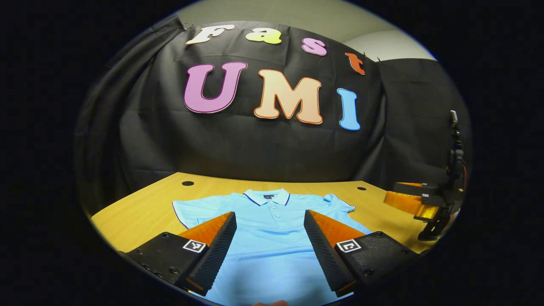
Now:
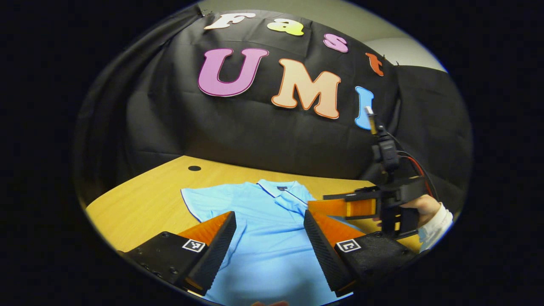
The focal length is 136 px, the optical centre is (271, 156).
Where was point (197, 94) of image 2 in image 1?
[184, 112]
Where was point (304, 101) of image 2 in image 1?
[286, 110]
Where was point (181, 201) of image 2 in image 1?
[173, 212]
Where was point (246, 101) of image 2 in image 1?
[230, 115]
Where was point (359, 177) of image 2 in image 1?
[351, 178]
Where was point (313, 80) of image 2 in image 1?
[293, 88]
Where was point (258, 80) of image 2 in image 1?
[240, 94]
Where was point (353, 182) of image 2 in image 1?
[346, 184]
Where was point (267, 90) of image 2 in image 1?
[250, 102]
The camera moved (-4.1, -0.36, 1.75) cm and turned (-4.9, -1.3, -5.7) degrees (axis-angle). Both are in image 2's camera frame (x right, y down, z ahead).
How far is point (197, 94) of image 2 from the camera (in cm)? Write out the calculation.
Match in image 1: (184, 112)
Lens distortion: too large to triangulate
Estimated depth ≈ 51.6 cm
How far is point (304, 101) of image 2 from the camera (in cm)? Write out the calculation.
Match in image 1: (286, 110)
Lens distortion: too large to triangulate
Estimated depth ≈ 55.6 cm
